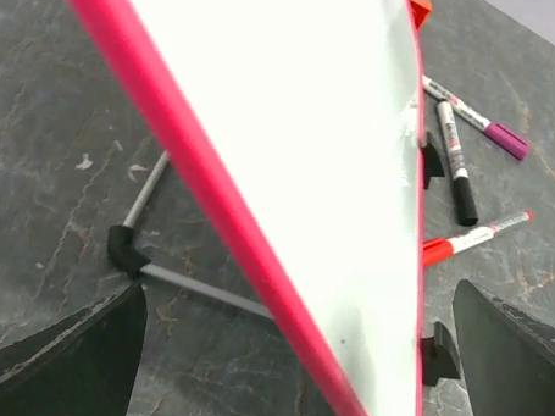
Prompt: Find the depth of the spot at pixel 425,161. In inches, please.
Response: I'd say 13.7 in.

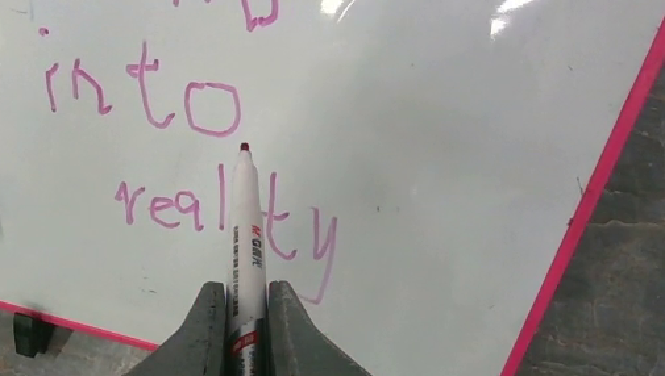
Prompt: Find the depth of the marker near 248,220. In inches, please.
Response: I'd say 6.1 in.

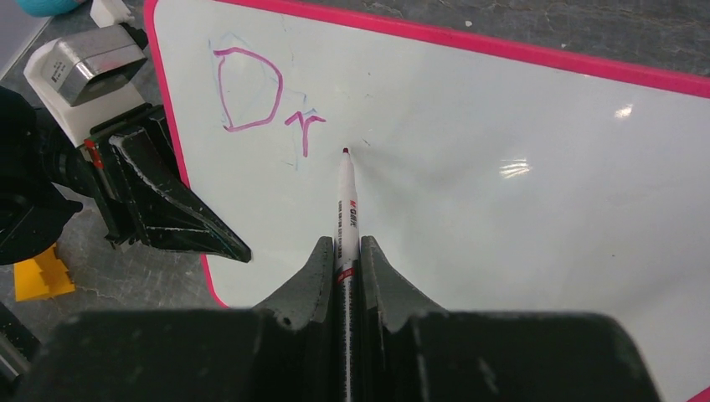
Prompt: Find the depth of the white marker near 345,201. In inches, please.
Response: I'd say 5.9 in.

